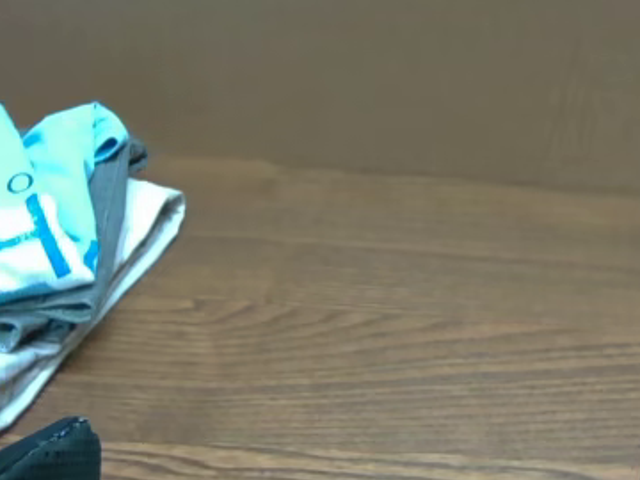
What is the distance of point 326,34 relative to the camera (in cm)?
54.5

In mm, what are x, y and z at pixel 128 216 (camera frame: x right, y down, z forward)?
(-131, -17, 414)

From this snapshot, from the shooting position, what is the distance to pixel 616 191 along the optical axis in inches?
24.15

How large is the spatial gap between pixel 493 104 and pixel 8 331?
0.463 m

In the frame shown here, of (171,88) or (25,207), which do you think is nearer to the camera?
(25,207)

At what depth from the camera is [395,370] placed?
1.158ft

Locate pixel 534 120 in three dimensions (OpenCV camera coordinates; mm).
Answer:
(221, -124, 578)

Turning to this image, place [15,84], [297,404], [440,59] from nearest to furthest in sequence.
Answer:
[297,404] < [440,59] < [15,84]

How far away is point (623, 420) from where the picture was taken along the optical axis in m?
0.324

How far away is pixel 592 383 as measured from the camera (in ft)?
1.148

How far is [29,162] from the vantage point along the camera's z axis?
363mm

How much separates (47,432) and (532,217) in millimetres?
525

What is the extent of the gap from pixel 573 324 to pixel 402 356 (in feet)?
0.449

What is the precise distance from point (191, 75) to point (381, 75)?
7.25 inches

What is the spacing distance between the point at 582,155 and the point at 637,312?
23.0cm

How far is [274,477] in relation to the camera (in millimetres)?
284

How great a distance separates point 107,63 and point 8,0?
9.5cm

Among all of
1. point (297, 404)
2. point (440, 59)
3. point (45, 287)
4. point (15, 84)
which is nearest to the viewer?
point (45, 287)

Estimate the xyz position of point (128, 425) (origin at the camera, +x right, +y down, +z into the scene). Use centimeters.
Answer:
(-9.8, 9.6, 30.7)

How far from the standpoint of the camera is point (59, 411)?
1.029 feet

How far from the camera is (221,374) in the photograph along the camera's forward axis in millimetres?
343

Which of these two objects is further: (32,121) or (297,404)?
(32,121)

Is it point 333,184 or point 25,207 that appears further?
point 333,184
